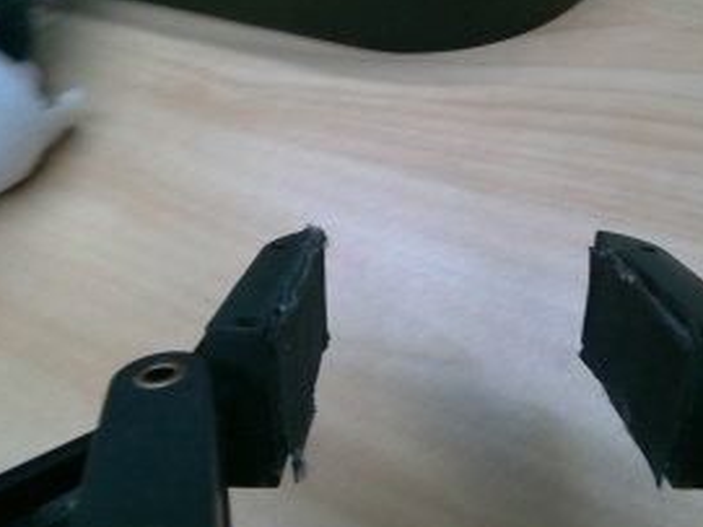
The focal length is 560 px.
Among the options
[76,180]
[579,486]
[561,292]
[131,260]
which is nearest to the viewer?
[579,486]

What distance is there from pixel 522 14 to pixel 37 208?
168 millimetres

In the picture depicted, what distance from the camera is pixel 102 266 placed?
169 mm

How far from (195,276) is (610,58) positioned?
0.15 metres

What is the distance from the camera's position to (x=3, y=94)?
170 mm

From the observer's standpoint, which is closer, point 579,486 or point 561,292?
point 579,486

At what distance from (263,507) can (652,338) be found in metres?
0.09

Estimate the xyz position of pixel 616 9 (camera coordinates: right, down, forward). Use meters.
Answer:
(0.093, -0.089, 0.187)

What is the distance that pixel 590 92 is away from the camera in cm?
17.0

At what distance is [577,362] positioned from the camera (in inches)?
5.05

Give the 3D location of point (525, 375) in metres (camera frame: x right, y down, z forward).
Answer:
(0.041, 0.026, 0.129)

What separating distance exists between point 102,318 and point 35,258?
0.03m

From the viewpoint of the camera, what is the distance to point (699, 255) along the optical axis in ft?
0.45

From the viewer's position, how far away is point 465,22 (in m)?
0.18

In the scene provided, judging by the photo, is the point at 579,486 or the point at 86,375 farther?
the point at 86,375

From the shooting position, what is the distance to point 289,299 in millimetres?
82

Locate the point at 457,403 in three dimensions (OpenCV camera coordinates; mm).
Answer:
(25, 32, 129)

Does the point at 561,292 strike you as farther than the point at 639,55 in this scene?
No

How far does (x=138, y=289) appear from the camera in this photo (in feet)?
0.54

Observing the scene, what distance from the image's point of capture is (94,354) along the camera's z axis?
0.15 m

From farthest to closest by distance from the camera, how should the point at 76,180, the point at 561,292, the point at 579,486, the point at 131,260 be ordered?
the point at 76,180 → the point at 131,260 → the point at 561,292 → the point at 579,486

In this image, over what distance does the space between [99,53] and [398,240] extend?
0.484 feet
